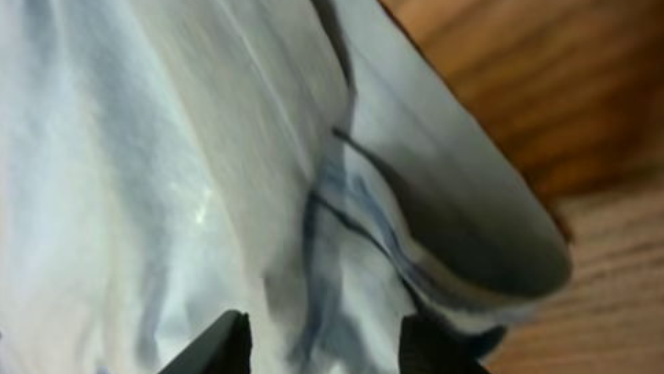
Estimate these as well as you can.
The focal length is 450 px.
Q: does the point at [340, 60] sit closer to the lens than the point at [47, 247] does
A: Yes
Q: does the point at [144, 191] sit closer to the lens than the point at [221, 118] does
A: No
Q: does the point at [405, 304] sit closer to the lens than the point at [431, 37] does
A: No
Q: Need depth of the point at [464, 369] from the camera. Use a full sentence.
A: The z-distance from the camera to the point at [464, 369] is 6.8 cm.
